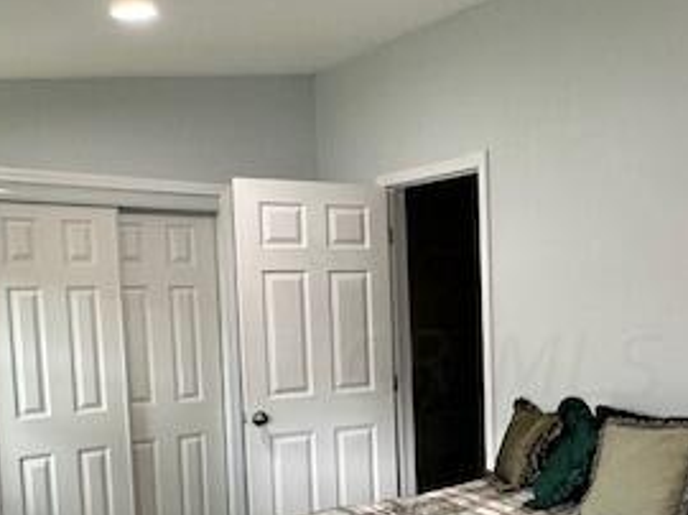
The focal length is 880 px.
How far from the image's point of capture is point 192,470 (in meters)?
4.45

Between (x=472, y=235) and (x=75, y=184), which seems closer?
(x=75, y=184)

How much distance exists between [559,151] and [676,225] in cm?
62

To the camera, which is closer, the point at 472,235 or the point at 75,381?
the point at 75,381

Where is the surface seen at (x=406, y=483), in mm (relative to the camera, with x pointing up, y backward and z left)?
(-1128, -4312, -313)

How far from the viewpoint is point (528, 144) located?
11.2 ft

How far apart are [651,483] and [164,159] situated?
9.25 feet

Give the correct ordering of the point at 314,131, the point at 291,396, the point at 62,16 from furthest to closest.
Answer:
the point at 314,131 > the point at 291,396 > the point at 62,16

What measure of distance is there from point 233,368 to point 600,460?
7.45ft

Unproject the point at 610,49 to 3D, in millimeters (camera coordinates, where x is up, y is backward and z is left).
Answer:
(725, -3070, -938)

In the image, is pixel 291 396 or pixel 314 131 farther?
pixel 314 131

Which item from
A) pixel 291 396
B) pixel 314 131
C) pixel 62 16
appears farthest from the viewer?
pixel 314 131

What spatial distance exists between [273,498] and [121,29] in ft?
6.52

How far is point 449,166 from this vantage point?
12.5 feet

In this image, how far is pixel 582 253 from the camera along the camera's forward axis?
317 centimetres

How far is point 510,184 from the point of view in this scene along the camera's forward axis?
3.51m

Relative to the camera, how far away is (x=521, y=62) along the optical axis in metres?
3.44

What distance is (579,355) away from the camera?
318cm

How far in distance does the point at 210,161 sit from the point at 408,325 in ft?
4.04

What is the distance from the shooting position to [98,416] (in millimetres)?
4165

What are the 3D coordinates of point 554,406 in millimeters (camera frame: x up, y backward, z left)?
(-579, -3304, -817)

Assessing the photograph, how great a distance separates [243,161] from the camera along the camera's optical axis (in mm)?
4577

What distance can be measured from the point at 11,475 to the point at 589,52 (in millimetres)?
2952
